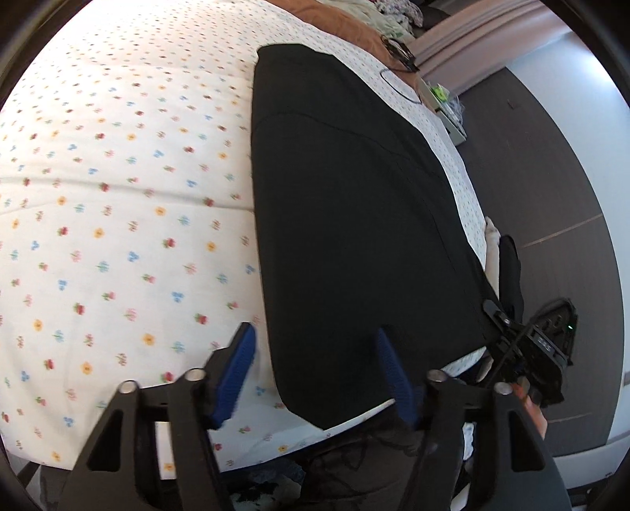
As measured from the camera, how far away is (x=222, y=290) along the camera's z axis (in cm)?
17.1

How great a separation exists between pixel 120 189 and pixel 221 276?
0.368ft

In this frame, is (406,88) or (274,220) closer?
(274,220)

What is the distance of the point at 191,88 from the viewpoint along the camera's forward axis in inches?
7.74

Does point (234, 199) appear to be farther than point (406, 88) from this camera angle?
No

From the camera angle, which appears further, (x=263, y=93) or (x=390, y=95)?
(x=390, y=95)

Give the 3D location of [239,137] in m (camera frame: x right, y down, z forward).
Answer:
(-0.077, -0.132, 0.218)

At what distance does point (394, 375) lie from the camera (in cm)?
8.2

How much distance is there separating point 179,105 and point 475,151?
6.052ft

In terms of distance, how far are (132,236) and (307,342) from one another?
14.4 cm

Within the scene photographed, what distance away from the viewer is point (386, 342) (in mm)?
97

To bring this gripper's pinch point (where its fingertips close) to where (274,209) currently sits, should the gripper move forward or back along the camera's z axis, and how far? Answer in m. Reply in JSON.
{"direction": "forward", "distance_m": 0.034}

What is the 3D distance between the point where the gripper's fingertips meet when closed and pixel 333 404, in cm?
5.7

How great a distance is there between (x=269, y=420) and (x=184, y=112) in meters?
0.296

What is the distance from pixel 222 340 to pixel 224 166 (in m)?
0.152

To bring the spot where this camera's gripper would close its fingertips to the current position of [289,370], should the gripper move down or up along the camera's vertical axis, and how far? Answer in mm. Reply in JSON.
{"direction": "down", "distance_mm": 29}

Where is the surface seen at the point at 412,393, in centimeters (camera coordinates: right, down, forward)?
(3.2, 4.2, 6.6)

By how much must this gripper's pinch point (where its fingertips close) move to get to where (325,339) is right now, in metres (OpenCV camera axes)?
(0.008, 0.011, 0.014)

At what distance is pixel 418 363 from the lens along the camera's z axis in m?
0.079

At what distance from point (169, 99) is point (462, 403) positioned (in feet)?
1.053

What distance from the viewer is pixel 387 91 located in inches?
20.49

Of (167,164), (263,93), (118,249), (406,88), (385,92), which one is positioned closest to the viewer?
(118,249)

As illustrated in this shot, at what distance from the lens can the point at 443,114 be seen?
1175 mm

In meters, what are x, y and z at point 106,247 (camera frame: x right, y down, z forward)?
(-0.147, -0.012, 0.125)

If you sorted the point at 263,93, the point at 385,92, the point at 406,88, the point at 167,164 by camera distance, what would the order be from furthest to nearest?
1. the point at 406,88
2. the point at 385,92
3. the point at 263,93
4. the point at 167,164

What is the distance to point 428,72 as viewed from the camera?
1.152m

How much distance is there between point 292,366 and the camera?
0.135 metres
